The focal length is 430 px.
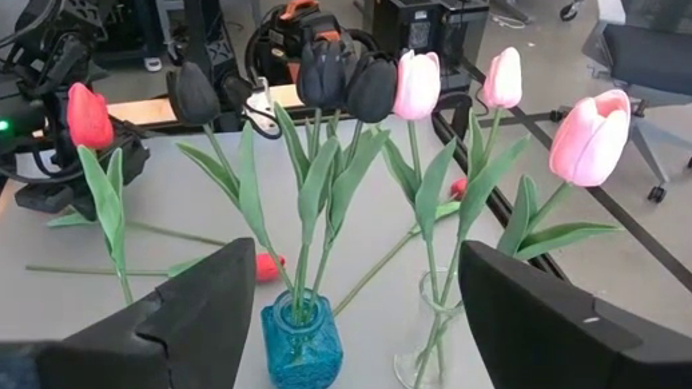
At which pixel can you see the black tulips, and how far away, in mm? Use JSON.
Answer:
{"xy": [338, 78], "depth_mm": 280}

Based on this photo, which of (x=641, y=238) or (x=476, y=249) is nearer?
(x=476, y=249)

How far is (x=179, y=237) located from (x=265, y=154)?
0.207 meters

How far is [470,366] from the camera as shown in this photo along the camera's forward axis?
0.469 meters

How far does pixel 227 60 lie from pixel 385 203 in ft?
1.049

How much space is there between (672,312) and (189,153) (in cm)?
176.9

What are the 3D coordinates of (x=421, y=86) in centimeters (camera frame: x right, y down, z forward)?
(5.0, -7.2, 28.8)

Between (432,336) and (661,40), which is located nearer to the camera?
(432,336)

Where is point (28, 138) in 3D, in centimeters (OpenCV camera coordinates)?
(-35.9, -6.3, 45.9)

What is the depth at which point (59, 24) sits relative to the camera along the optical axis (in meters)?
0.434

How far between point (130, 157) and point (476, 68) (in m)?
2.392

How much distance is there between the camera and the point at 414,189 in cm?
34.2

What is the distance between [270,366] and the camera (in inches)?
14.79

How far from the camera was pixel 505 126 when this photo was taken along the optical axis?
2.310 m

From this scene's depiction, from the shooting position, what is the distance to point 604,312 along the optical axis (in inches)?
2.83

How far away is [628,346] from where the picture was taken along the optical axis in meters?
0.062

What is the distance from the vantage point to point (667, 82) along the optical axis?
163.1 centimetres

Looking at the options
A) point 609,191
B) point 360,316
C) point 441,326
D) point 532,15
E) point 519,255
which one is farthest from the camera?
point 532,15
